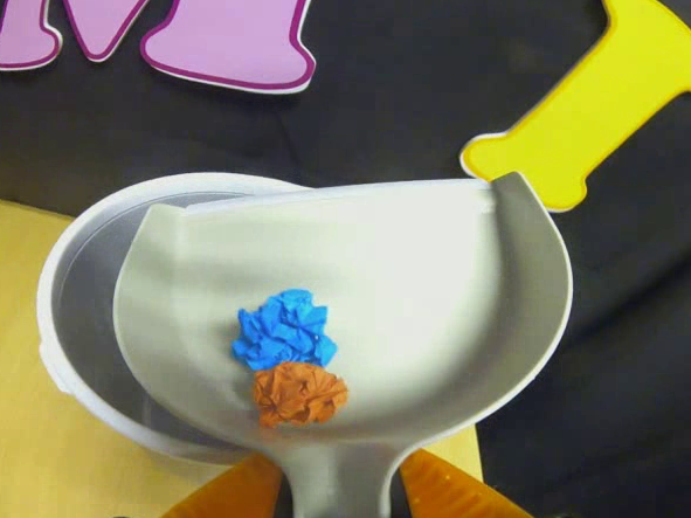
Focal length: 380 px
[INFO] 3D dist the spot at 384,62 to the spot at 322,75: 4.8cm
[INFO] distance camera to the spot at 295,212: 18.4cm
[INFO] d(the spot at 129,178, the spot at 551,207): 44.8cm
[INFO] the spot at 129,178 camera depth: 35.1cm
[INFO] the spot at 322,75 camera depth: 25.2cm
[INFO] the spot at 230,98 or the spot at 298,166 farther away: The spot at 298,166
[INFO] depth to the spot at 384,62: 23.8cm
